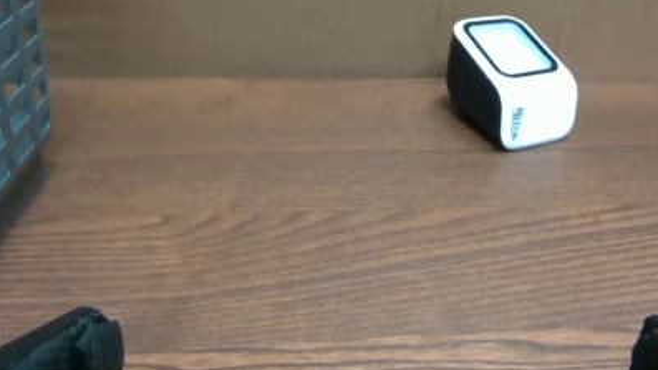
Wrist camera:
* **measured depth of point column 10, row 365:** 0.08 m
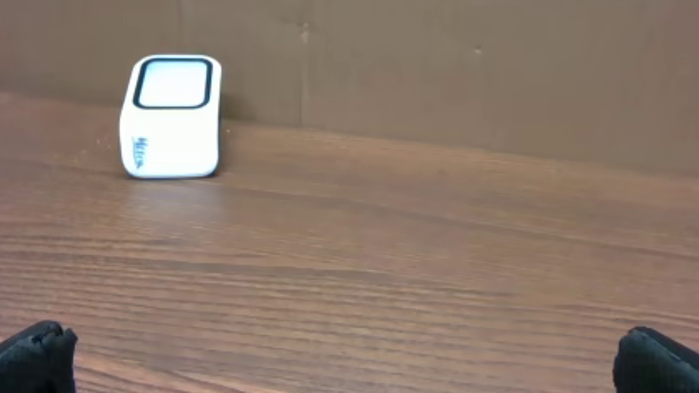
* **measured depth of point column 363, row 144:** 0.62 m
